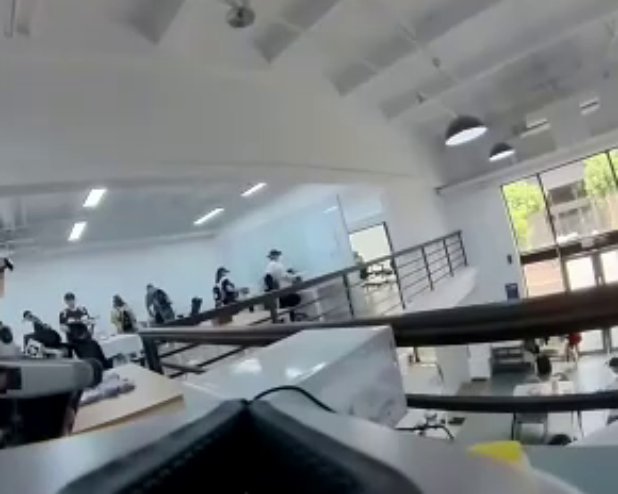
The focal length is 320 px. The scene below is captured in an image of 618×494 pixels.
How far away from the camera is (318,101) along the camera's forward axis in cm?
401.9

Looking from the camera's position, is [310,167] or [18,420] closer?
[18,420]

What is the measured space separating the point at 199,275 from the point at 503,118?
7.08 meters

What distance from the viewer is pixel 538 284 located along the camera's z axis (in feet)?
21.45

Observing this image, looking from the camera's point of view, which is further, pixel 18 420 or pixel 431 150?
pixel 431 150

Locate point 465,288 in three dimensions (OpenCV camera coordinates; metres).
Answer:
(3.181, 0.845, 6.356)

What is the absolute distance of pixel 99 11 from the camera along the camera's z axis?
185.9 cm

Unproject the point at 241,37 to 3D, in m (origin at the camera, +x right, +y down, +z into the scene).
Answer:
(-0.633, -2.176, 2.885)

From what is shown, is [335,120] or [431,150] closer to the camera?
[335,120]

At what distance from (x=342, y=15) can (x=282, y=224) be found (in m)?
3.80

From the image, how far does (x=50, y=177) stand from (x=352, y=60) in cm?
388.1

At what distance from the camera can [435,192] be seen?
22.287 feet

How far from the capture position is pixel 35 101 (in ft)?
5.38

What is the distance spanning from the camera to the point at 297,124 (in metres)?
3.60

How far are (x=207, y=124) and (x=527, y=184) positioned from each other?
22.107 ft

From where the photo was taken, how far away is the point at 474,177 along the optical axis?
21.139ft

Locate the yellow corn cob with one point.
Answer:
[503, 452]

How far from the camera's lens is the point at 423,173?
19.581ft
